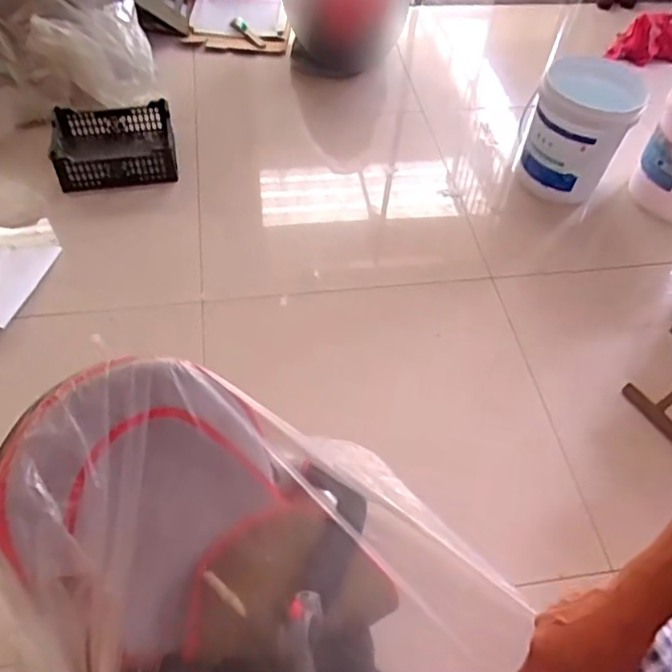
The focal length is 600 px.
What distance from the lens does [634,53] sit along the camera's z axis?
7.189 feet

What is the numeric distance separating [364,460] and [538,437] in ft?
2.414

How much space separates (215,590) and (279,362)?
1003 mm

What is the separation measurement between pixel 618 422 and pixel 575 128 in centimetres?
76.8

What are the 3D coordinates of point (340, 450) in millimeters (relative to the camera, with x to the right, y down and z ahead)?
(7, 183, 952)

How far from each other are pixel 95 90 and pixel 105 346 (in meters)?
0.891

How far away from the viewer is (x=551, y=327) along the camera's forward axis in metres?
1.590

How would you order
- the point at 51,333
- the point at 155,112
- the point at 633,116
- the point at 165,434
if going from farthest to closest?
the point at 155,112 > the point at 633,116 > the point at 51,333 > the point at 165,434

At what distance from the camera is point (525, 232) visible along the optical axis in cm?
194.3

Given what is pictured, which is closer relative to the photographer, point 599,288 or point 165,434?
point 165,434

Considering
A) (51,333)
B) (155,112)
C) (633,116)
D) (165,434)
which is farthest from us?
(155,112)

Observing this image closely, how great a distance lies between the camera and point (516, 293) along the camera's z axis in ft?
5.324

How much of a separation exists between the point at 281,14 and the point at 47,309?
4.306 ft

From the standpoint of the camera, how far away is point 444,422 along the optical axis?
1.555 m

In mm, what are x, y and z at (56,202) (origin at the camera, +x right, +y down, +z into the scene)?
(-790, -378, 1688)

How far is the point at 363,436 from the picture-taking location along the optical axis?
5.358 ft

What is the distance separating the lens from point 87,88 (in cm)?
184.4

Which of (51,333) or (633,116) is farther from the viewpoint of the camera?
(633,116)

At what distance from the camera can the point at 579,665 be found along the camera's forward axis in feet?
1.513

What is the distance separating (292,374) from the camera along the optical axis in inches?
64.49

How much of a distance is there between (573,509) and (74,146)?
168.2 cm

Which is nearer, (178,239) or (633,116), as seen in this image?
(633,116)

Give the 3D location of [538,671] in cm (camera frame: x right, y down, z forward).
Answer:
(16.5, 27.4, 48.8)
